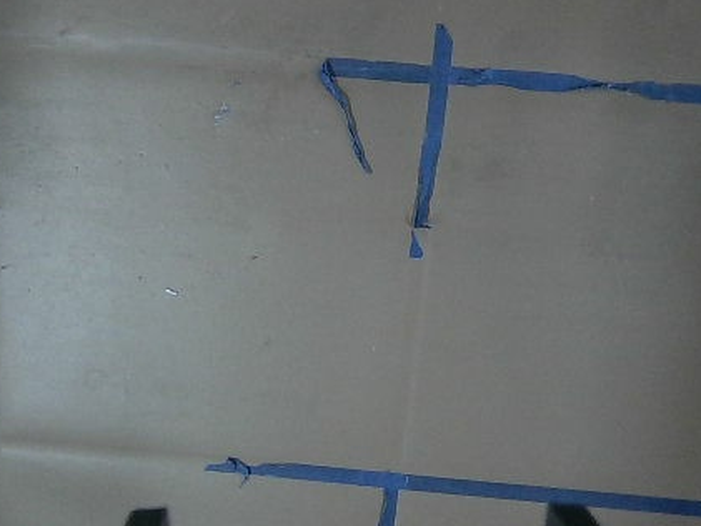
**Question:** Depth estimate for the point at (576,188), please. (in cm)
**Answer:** 44.2 cm

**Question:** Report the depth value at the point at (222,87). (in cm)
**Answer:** 42.6 cm

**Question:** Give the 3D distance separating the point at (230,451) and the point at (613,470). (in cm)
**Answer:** 23.1 cm

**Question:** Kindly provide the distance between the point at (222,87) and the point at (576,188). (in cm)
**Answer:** 20.6 cm

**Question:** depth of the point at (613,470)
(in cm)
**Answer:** 47.8 cm

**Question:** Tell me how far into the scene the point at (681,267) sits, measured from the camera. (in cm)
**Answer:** 45.3 cm

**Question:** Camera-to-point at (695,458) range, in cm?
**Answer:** 47.7 cm

